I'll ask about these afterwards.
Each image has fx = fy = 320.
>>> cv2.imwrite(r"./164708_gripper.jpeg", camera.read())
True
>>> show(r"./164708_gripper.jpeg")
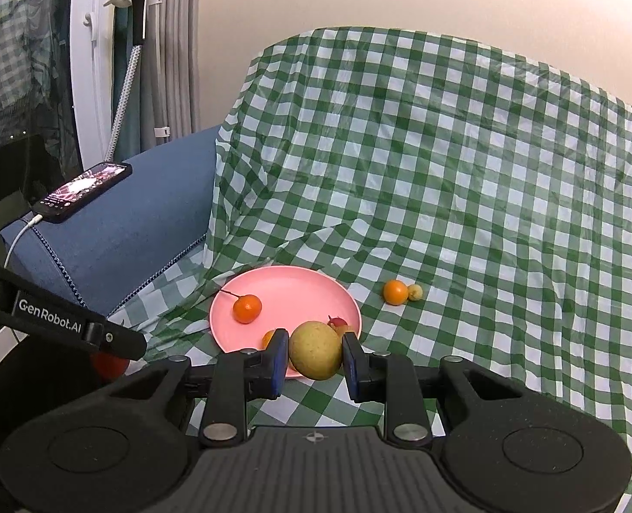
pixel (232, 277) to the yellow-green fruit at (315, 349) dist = 0.383 metres
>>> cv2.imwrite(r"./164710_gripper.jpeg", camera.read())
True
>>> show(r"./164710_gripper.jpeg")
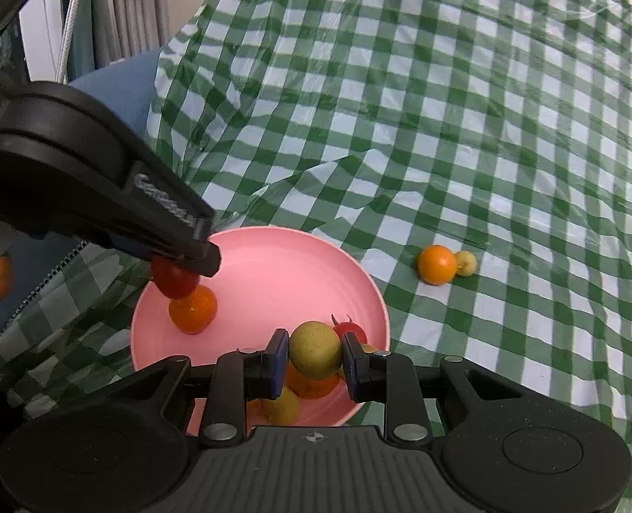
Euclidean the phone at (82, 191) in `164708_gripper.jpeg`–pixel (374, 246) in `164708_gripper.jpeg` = 0.496 metres
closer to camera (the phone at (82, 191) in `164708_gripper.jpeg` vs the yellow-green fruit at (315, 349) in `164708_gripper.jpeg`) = the yellow-green fruit
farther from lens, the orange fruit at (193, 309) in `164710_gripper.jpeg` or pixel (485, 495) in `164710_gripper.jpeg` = the orange fruit at (193, 309) in `164710_gripper.jpeg`
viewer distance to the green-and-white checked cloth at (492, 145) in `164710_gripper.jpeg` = 0.391 metres
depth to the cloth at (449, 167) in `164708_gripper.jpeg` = 0.617 metres
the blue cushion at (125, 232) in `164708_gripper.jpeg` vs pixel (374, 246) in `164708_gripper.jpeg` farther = pixel (374, 246) in `164708_gripper.jpeg`
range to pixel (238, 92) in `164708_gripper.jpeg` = 0.971 metres
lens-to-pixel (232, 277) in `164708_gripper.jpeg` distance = 0.481 metres
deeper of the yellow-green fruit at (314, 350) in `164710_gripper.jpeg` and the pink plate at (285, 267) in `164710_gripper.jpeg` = the pink plate
